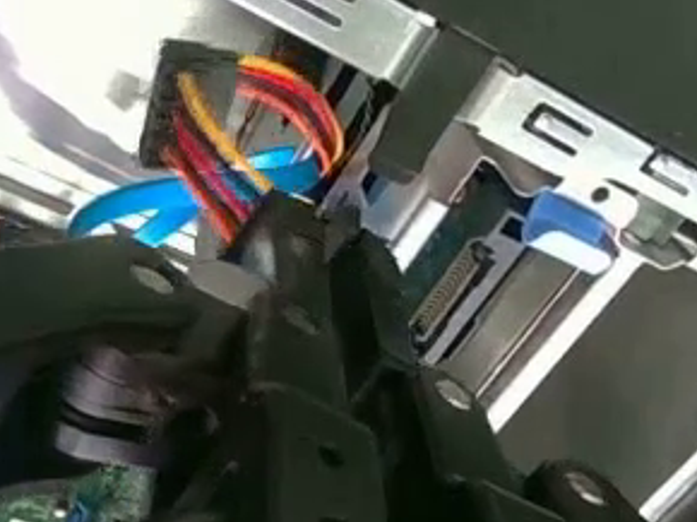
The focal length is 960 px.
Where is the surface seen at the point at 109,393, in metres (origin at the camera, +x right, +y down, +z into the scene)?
(-0.027, 0.015, 0.103)

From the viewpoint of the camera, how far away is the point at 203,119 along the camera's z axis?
0.603 ft

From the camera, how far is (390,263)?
155 mm

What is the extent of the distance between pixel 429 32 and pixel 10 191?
0.221m

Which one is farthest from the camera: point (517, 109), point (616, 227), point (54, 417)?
point (616, 227)

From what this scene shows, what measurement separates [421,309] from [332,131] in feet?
0.171

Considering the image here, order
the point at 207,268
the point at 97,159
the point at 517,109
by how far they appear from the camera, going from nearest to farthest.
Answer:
the point at 207,268 → the point at 517,109 → the point at 97,159

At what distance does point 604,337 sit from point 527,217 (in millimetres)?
110

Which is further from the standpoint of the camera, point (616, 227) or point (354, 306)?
point (616, 227)

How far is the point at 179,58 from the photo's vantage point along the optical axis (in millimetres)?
185

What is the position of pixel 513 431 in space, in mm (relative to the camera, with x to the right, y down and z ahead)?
(52, 54, 306)

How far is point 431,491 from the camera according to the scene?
108 millimetres

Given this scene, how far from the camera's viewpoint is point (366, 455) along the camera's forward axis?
0.309 ft

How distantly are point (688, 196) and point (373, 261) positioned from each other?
0.197 feet

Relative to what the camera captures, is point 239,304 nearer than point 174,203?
Yes

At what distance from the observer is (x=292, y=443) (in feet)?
0.291

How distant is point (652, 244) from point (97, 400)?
0.133 meters

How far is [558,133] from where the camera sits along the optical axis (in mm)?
163

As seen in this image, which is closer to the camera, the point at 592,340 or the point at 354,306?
the point at 354,306

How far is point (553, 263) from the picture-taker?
19.5cm

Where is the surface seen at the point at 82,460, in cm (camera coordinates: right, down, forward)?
(-2.9, 2.2, 10.2)

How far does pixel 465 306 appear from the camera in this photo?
0.648 ft
